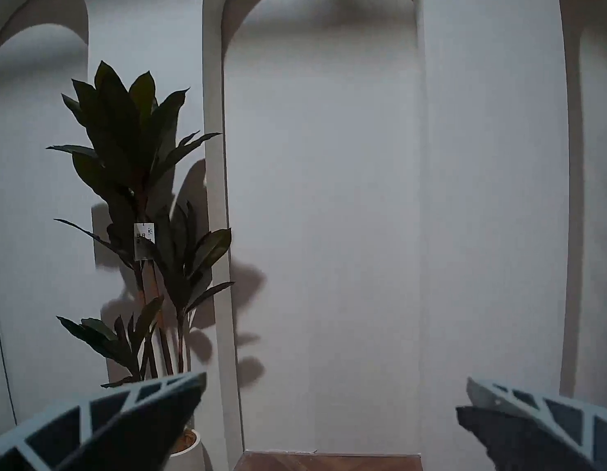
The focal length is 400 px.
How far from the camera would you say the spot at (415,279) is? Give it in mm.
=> 1563 mm from the camera.
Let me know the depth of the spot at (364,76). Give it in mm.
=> Around 1569 mm.
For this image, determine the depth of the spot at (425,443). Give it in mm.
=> It's roughly 1421 mm from the lens.
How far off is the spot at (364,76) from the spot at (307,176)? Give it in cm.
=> It's about 44.9 cm.
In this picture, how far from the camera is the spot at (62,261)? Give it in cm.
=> About 180.4 cm.
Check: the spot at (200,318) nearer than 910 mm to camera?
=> Nope
